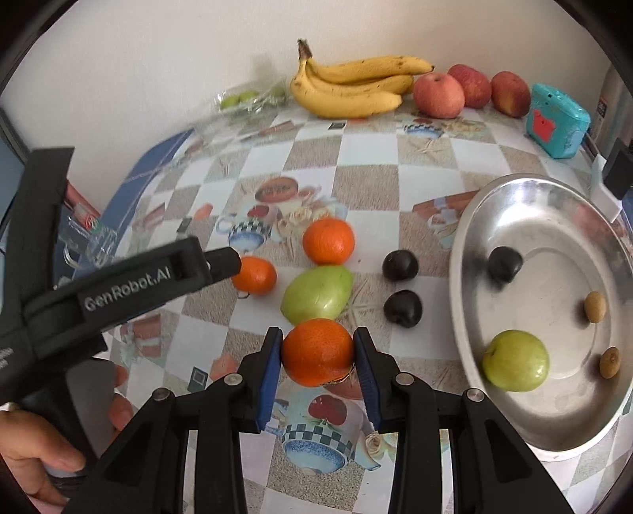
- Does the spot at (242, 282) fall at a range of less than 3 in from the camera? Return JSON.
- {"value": false}
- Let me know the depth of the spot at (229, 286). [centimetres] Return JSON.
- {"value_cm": 21.9}
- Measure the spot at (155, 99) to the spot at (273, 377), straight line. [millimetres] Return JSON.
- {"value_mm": 718}
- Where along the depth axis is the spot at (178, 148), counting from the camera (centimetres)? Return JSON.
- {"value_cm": 44.0}
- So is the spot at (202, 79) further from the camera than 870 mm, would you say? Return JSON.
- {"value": false}
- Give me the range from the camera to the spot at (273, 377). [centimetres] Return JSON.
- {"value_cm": 9.3}
